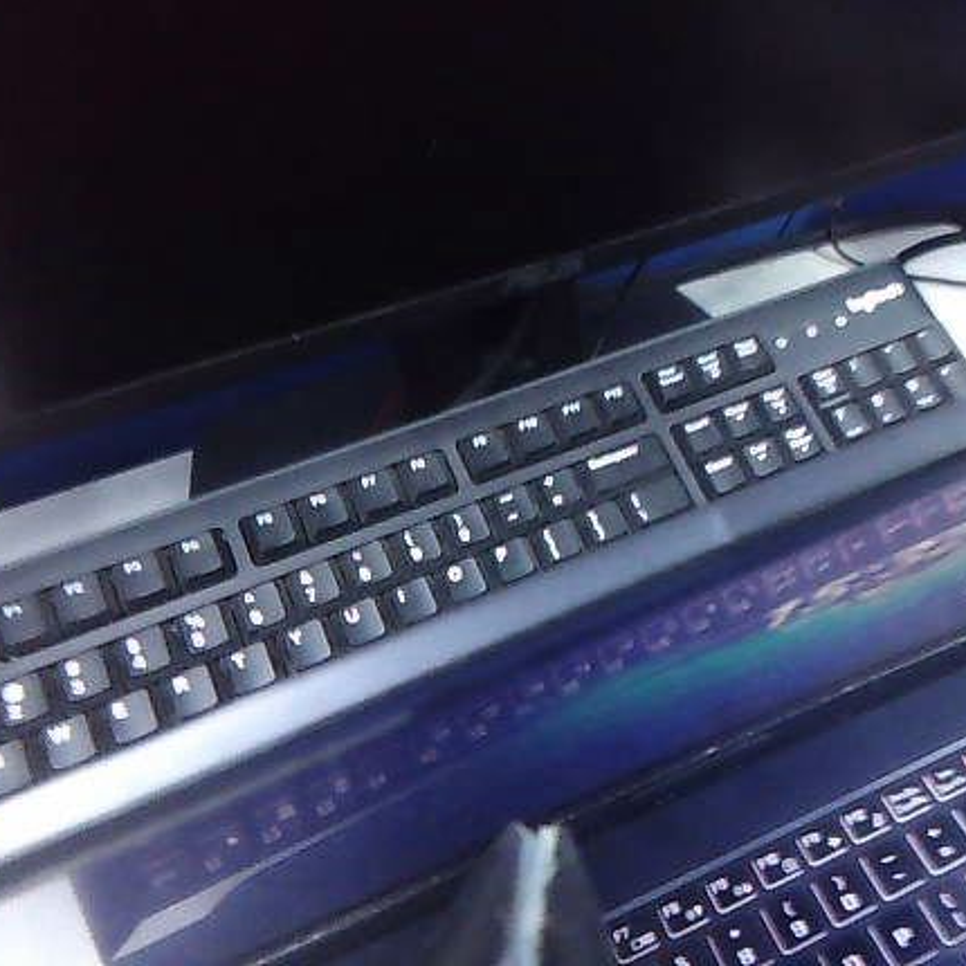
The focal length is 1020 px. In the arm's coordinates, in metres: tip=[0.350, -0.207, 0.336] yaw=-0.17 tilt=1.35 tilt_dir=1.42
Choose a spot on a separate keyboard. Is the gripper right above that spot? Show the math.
Separate keyboard: pixel (48, 668)
Spot straight below the gripper: below the image
Error right in the image ≈ -0.194 m
Error up in the image ≈ 0.149 m
Image right, in the arm's axes = (cos(yaw), sin(yaw)) = (cos(-0.17), sin(-0.17)) = (0.986, -0.169)
Image up, in the arm's axes = (-sin(yaw), cos(yaw)) = (0.169, 0.986)
Move = error right × image right + error up × image up = -0.194 × (0.986, -0.169) + 0.149 × (0.169, 0.986) = (-0.166, 0.180) m
Goal = tip + move = (0.350, -0.207) + (-0.166, 0.180) = (0.184, -0.027) m
Distance to move = √((-0.166)² + 0.180²) = 0.245 m
Lined up (within 0.02 m)? 0.245 ≥ 0.02, so no
